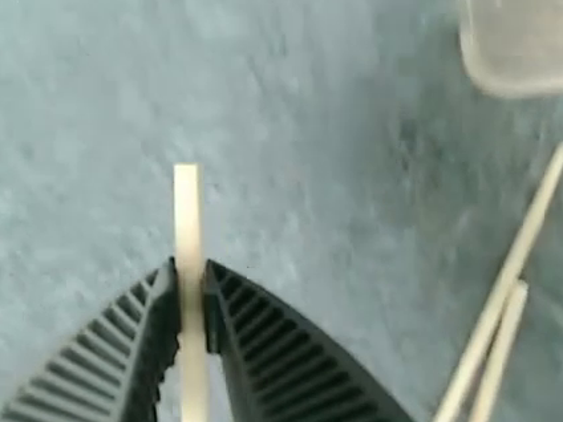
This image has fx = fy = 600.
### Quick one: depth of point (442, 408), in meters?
about 0.224m

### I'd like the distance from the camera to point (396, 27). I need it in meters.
about 0.245m

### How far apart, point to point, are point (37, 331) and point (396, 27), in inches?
about 7.7in

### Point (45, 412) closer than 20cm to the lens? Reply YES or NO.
YES

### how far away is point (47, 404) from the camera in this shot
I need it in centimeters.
about 8.7cm

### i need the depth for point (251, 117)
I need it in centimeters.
about 25.1cm

